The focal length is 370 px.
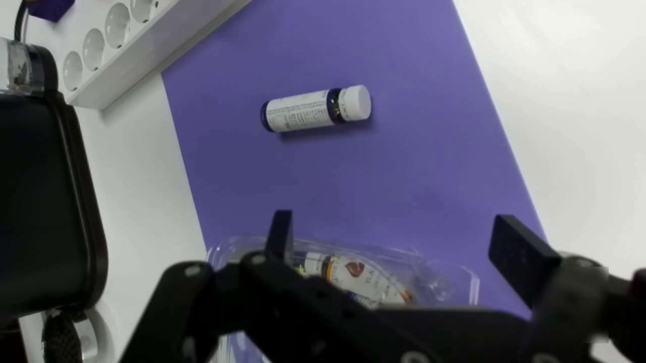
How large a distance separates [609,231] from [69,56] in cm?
46.8

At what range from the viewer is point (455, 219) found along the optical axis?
22.7 centimetres

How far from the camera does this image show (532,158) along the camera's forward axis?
0.206 m

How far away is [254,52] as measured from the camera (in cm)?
30.1

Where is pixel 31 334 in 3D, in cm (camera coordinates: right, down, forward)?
(-41.5, 21.3, 52.3)

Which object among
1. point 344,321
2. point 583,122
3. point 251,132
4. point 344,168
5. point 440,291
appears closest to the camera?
point 344,321

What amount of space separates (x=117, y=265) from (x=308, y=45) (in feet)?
1.060

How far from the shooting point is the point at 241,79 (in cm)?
30.9

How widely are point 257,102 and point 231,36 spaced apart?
0.208 feet

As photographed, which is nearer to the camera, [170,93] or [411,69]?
[411,69]

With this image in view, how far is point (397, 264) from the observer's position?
244 millimetres

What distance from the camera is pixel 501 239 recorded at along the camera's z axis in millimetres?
151

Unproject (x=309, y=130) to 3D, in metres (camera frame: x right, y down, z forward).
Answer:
(-0.012, -0.040, 0.277)

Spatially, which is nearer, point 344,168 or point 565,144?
point 565,144

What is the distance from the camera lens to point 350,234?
26.3 centimetres

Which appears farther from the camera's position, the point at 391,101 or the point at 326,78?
the point at 326,78

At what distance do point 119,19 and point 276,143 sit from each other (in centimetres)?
19.4

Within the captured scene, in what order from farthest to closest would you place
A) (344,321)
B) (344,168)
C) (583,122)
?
(344,168) → (583,122) → (344,321)

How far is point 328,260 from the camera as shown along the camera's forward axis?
9.68 inches

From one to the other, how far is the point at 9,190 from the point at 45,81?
0.152 meters

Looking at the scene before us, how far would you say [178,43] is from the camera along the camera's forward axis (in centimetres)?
33.2

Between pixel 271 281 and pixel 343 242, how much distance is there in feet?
0.543

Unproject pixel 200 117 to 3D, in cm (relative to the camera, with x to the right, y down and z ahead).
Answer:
(-11.3, -6.0, 33.6)
